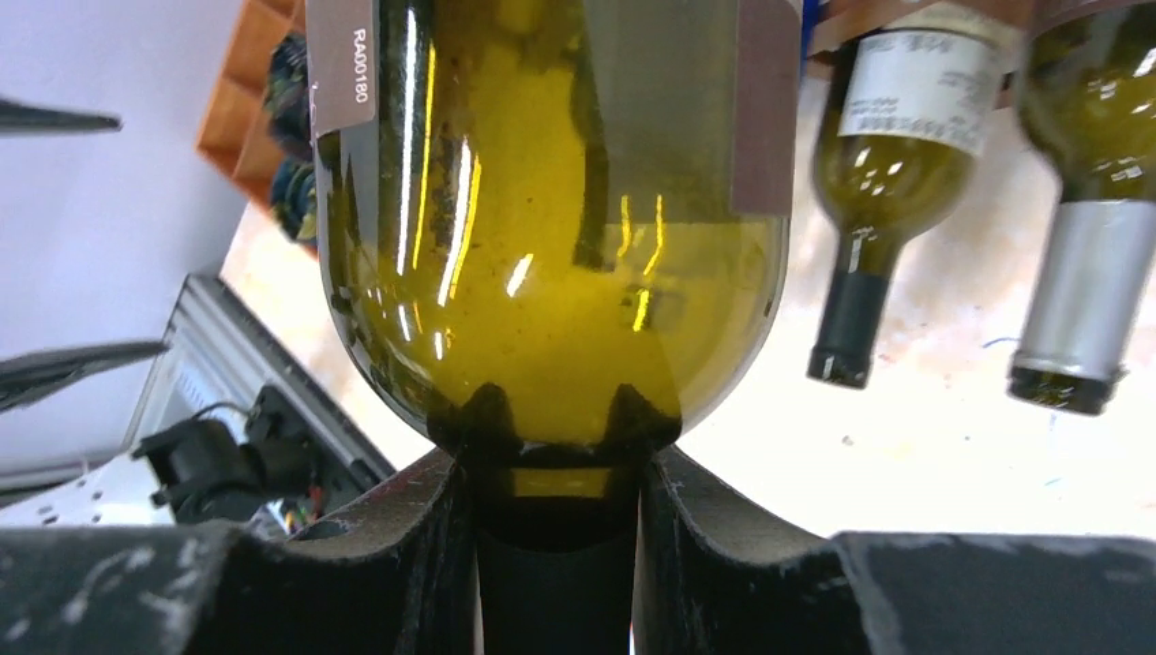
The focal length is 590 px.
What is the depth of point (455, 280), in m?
0.081
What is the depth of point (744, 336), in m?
0.093
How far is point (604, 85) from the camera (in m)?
0.074
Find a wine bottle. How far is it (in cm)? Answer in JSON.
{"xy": [555, 149], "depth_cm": 7.6}
